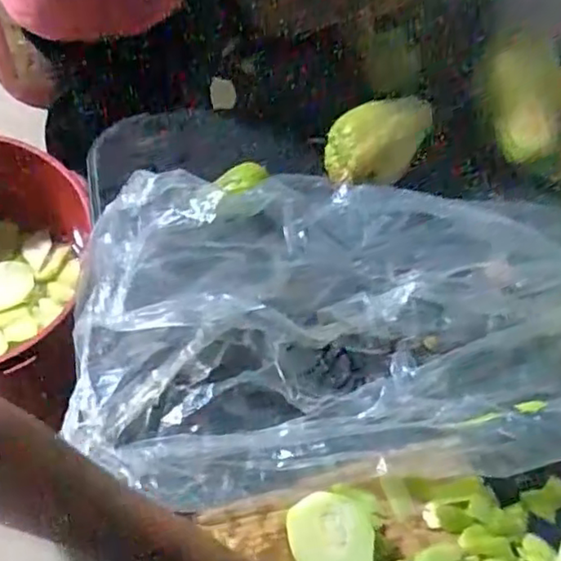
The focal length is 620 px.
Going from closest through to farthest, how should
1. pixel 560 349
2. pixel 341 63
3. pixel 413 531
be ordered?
pixel 413 531 < pixel 560 349 < pixel 341 63

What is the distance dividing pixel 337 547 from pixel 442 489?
5.05 inches

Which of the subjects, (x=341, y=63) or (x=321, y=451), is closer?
(x=321, y=451)

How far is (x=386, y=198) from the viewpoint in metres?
0.709

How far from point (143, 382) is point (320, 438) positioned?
18.6 centimetres

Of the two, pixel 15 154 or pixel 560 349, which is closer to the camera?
pixel 560 349

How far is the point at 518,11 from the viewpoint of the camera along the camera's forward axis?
1174 mm

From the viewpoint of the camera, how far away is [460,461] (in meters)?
0.619

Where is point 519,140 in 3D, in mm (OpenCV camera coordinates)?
(272, -157, 821)

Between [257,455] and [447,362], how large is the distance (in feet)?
0.700

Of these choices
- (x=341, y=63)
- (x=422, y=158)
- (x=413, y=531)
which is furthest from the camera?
(x=341, y=63)

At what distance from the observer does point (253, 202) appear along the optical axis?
685 mm

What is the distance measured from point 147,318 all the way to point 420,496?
1.047 ft

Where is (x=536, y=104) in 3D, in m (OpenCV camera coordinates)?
(0.287, -0.194, 0.818)

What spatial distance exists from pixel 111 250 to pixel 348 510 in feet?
1.190

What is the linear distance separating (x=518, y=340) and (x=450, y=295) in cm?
8.6

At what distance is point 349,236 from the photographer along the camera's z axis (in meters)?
0.700

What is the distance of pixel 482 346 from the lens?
664mm

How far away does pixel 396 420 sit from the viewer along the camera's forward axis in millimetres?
631

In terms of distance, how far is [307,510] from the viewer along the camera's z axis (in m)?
0.555

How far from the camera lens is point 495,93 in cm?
78.3

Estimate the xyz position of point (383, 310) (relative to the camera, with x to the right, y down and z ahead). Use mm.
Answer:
(102, 34, 663)
